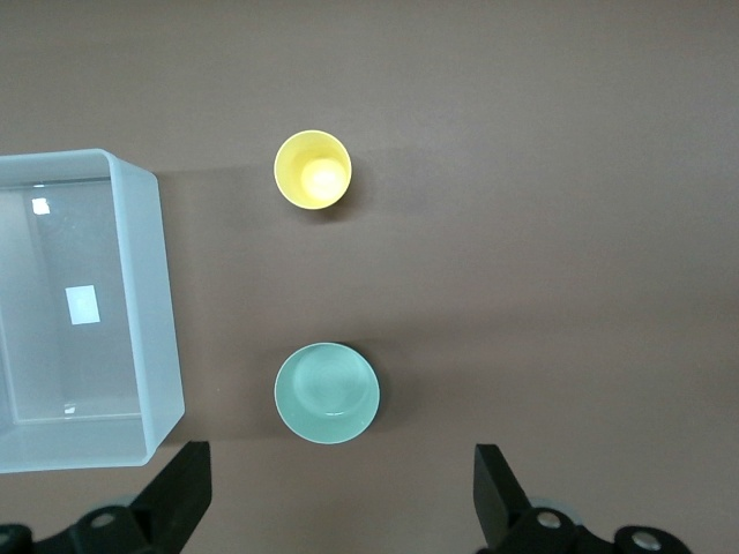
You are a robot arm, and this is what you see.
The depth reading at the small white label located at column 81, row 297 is 545 millimetres.
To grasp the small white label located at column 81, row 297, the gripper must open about 36 millimetres.
